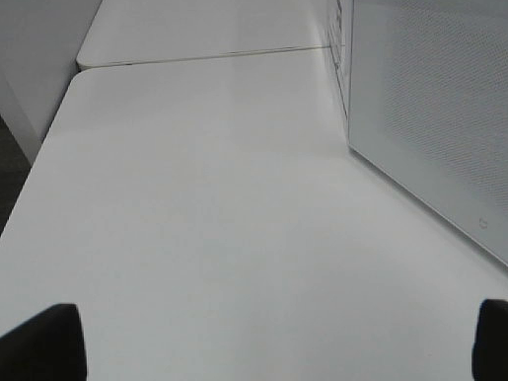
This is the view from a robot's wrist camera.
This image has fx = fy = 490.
Q: Could you estimate how far the microwave at 470,92 is from the camera?
A: 13.9 inches
Q: Left or right: which way must the jaws travel to line up with the microwave at 470,92?
A: right
Q: Would you say the end effector should go up or down, in its camera view, to point directly at the microwave at 470,92?
A: up
